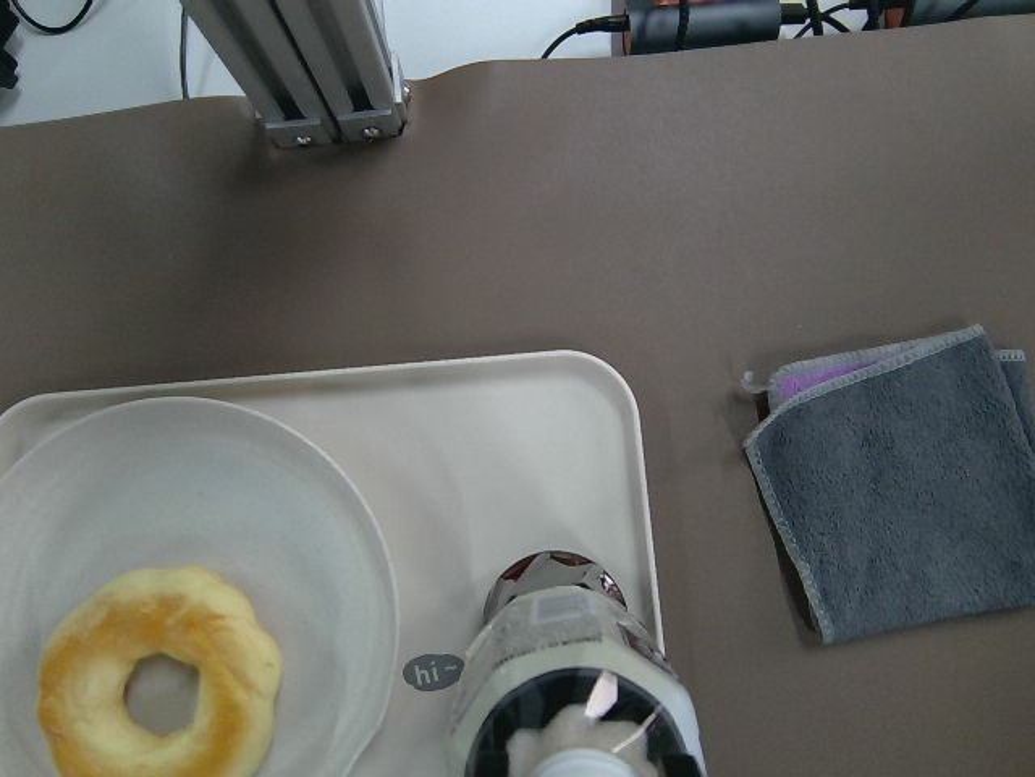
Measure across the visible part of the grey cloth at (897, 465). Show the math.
True span ~ 12.4 cm
Edge pixels: (874, 350), (928, 621)
Span in the image = sqrt((928 - 874)**2 + (621 - 350)**2) = 276 px
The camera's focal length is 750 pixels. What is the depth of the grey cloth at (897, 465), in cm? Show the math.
Depth = focal length * true span / span in the image = 750 * 12.4 / 276 = 33.7 cm
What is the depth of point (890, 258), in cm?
36.7
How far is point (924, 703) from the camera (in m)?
0.340
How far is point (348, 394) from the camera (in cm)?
35.8
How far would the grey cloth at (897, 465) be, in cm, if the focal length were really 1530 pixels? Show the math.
Depth = focal length * true span / span in the image = 1530 * 12.4 / 276 = 68.7 cm
